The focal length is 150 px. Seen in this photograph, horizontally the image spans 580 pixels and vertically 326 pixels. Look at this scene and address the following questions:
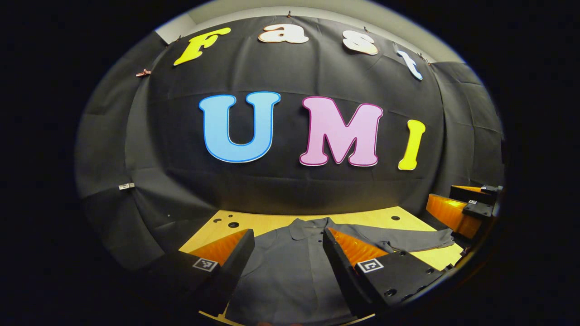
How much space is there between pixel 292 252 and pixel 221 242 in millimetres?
413

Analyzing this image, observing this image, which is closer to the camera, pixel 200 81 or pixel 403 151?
pixel 200 81

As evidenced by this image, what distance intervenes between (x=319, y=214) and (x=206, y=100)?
81.9cm

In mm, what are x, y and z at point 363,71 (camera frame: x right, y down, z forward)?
(332, -487, 451)

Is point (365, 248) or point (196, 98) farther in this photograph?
point (196, 98)

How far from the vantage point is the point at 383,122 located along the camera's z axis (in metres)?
0.508

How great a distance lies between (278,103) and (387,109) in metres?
0.478

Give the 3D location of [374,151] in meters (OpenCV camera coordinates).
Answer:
(0.367, -0.075, 0.544)

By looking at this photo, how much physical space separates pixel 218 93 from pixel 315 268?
81.5 centimetres

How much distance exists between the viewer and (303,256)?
40.8cm

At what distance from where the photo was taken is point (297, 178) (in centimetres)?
60.5

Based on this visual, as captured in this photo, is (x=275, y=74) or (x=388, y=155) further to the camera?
(x=388, y=155)

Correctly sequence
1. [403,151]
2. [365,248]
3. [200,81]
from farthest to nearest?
1. [403,151]
2. [200,81]
3. [365,248]

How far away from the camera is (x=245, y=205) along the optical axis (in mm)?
686

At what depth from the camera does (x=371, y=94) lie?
1.566ft

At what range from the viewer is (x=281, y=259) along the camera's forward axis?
0.390 meters

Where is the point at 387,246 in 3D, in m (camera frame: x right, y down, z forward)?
(0.369, 0.339, 0.373)

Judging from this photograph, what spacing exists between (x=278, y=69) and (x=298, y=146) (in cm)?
37.7

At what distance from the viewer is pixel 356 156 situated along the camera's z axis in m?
0.550

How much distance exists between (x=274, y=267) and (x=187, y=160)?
0.623 m

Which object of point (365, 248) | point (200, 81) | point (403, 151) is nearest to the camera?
point (365, 248)

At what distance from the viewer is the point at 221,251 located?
0.099 metres

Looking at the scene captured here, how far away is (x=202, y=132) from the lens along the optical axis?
0.525 m
